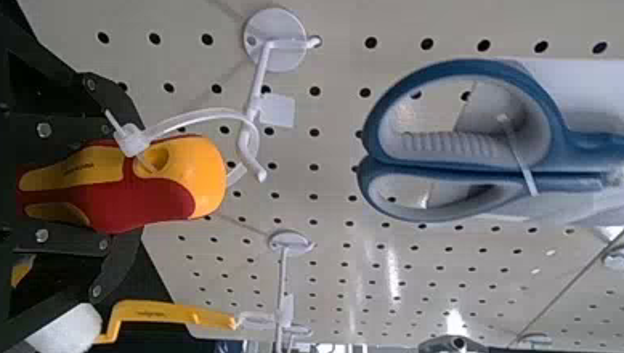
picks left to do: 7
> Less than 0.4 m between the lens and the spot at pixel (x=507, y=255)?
Yes.
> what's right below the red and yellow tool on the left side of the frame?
A yellow handle with a fluffy white roller
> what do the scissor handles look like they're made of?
Plastic
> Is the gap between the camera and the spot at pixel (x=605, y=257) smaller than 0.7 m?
Yes.
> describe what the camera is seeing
A perforated white panel with hooks fixed to it, a red and yellow tool tied with a white cable tie at the left next to black gripper parts, a yellow-handled paint roller below it, and blue-handled scissors at the right.
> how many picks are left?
7 picks
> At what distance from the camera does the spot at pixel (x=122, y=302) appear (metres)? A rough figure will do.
0.25 m.
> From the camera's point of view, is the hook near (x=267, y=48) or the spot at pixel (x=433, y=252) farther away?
The spot at pixel (x=433, y=252).
